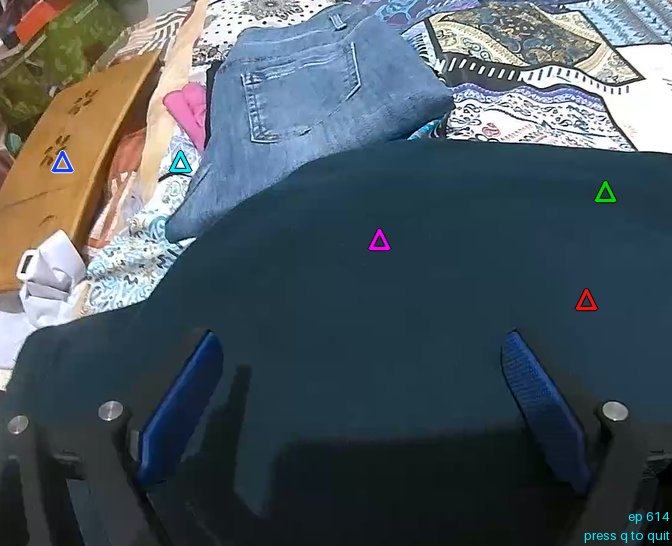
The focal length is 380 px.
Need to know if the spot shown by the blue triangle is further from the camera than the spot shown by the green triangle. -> yep
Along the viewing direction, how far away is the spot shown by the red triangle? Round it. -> 5 inches
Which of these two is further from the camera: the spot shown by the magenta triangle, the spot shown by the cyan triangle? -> the spot shown by the cyan triangle
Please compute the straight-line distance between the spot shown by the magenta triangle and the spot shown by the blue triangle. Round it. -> 23 inches
